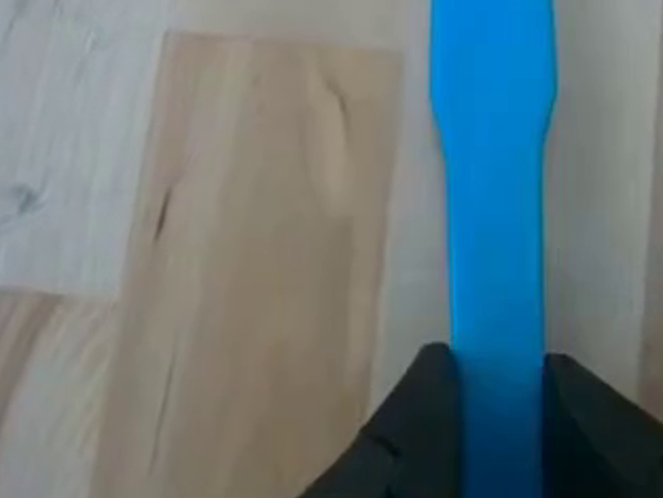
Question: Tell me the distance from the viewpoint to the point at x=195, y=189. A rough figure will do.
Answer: The depth is 12 centimetres.

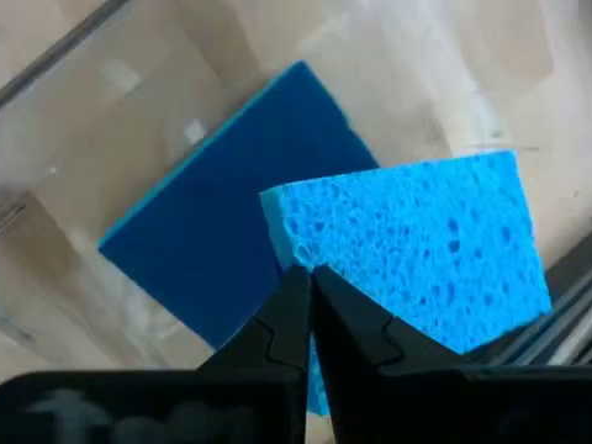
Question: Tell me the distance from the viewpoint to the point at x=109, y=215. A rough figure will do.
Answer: The depth is 15 centimetres.

